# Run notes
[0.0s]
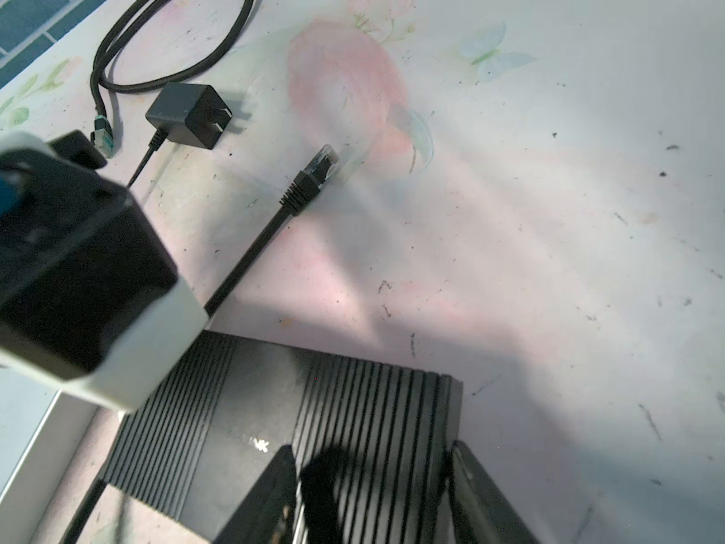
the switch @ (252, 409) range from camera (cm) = 11.3
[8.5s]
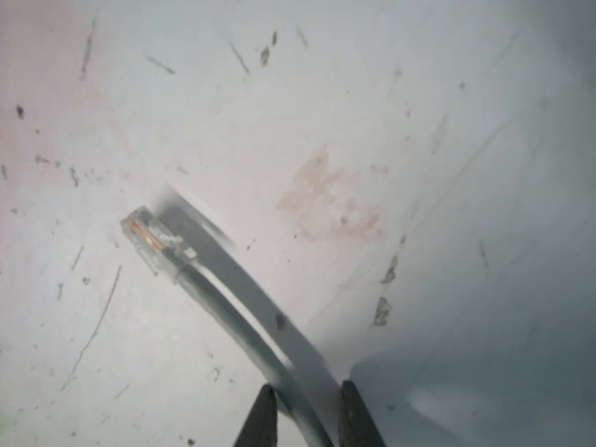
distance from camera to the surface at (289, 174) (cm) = 9.1
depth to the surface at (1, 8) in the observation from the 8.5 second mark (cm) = 9.7
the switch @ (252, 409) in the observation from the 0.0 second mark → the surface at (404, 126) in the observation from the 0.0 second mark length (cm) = 16.5
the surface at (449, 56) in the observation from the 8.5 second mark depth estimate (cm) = 8.2
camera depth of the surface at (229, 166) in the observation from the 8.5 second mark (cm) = 9.3
